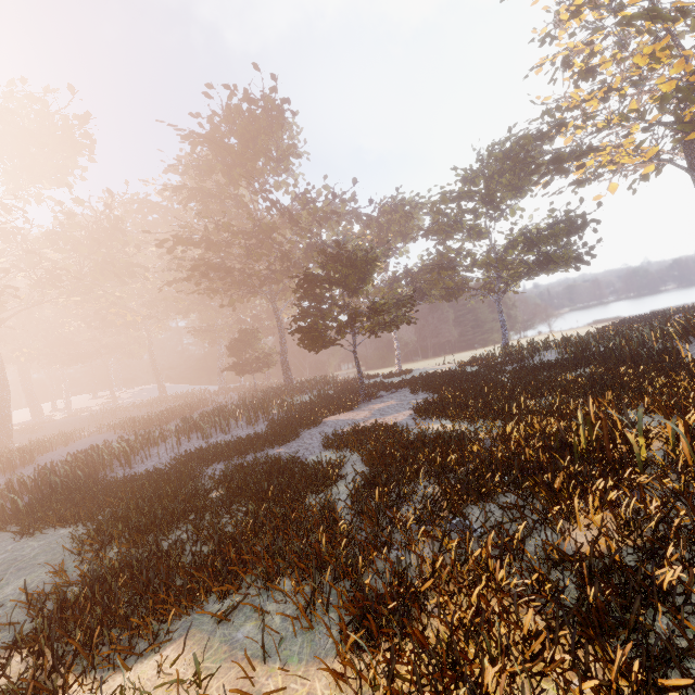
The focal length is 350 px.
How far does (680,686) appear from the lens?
253 centimetres

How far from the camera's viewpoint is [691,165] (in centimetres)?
2620

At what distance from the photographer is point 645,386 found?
9.82 meters

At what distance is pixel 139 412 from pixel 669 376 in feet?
179

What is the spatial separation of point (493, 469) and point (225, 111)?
3440 centimetres

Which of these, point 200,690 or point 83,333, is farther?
point 83,333

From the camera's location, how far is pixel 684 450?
17.5ft

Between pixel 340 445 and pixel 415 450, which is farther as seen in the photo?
pixel 340 445

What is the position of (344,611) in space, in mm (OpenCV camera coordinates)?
(-33, 3178, 4176)

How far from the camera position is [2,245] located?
4362cm

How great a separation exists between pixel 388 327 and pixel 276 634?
15401 mm

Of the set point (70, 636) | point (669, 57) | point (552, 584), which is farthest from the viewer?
point (669, 57)

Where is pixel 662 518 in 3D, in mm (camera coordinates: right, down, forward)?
(3982, 2159, 4387)

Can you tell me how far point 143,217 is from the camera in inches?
1865

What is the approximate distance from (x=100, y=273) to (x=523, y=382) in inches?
1569

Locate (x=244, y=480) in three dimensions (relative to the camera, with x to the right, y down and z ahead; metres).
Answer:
(-2.88, 3.74, 9.76)

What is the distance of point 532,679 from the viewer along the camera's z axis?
2951 millimetres

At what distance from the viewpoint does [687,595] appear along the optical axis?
3.13m

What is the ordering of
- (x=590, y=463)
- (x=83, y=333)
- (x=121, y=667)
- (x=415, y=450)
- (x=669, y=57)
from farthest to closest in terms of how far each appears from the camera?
(x=83, y=333) > (x=669, y=57) > (x=415, y=450) > (x=590, y=463) > (x=121, y=667)

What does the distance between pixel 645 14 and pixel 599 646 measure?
29.0 metres

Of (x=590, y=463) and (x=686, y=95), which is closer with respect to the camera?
(x=590, y=463)

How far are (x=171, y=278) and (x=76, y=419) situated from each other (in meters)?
23.4

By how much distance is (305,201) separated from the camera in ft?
93.5
